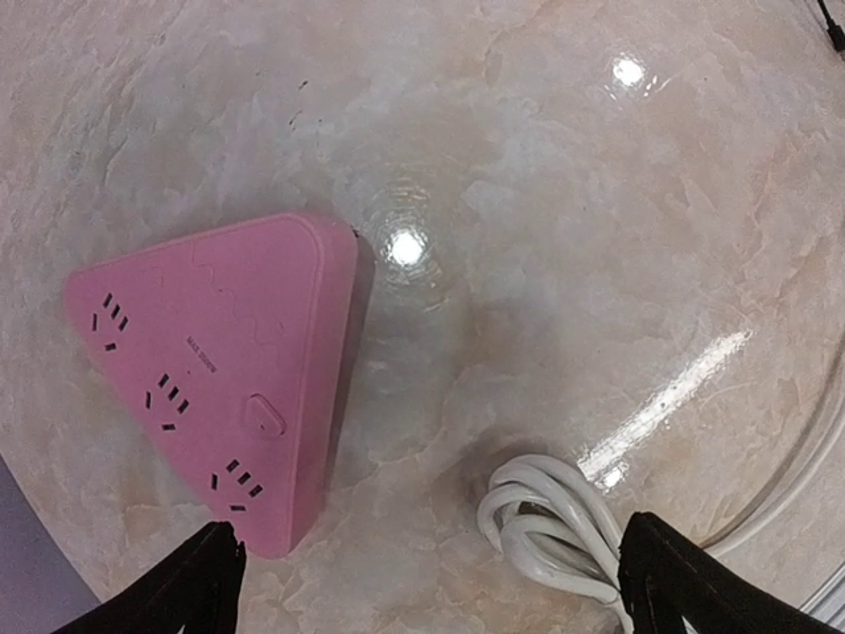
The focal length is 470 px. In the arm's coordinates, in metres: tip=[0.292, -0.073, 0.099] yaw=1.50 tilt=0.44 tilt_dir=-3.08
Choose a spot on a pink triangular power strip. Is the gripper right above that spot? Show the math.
Pink triangular power strip: pixel (215, 333)
Spot straight below the gripper: (442, 437)
Gap right in the picture ≈ -0.075 m
Gap up in the picture ≈ 0.046 m
Picture right, in the arm's axes = (cos(yaw), sin(yaw)) = (cos(1.50), sin(1.50)) = (0.071, 0.997)
Picture up, in the arm's axes = (-sin(yaw), cos(yaw)) = (-0.997, 0.071)
Move = gap right × picture right + gap up × picture up = -0.075 × (0.071, 0.997) + 0.046 × (-0.997, 0.071) = (-0.051, -0.072) m
Goal = tip + move = (0.292, -0.073) + (-0.051, -0.072) = (0.241, -0.145) m
Length of the move = √((-0.051)² + (-0.072)²) = 0.088 m
Lined up (within 0.02 m)? 0.088 ≥ 0.02, so no
